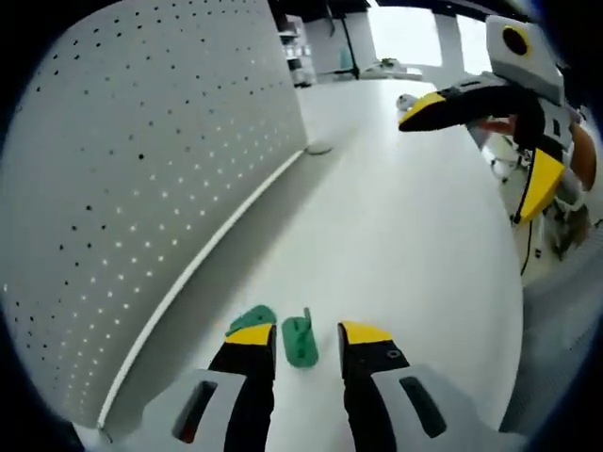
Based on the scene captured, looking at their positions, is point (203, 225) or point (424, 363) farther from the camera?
point (203, 225)

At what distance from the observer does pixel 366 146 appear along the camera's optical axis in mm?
343

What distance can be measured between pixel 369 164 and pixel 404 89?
34.52 inches

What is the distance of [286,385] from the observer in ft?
0.397

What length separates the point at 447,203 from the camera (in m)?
0.204

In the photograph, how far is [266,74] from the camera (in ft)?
0.796

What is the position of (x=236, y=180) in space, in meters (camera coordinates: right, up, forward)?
(-0.094, 0.069, 0.262)

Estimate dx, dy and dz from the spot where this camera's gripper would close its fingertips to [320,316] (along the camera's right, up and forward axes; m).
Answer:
(0.017, -0.023, 0.034)

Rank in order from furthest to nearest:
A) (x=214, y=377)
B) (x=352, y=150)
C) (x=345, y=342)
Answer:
1. (x=352, y=150)
2. (x=345, y=342)
3. (x=214, y=377)

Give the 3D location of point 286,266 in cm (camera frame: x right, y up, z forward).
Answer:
(-1.8, -3.7, 20.3)

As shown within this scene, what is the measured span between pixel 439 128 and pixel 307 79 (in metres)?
4.478

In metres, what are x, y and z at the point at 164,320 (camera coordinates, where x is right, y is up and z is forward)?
(-0.170, -0.110, 0.181)

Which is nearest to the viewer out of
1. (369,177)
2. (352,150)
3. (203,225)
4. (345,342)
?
(345,342)

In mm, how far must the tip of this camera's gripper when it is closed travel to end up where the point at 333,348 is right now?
51

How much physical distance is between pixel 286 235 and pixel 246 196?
10.2 cm

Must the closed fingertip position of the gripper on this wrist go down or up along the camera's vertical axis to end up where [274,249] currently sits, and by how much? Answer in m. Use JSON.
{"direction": "up", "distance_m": 0.029}

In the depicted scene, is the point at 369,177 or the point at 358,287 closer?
the point at 358,287

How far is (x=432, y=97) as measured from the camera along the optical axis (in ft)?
0.333

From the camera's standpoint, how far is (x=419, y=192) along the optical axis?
0.229 metres

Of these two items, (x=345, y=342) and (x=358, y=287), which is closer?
(x=345, y=342)

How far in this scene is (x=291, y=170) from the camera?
1.102ft

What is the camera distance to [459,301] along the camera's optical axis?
0.128m

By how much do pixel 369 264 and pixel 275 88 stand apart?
0.302 m

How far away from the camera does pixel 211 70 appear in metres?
0.168

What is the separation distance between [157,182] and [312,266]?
18.6 cm

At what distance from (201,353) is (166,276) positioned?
0.331 feet

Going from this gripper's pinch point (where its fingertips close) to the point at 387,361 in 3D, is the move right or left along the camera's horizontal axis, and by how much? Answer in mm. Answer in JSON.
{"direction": "right", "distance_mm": 38}
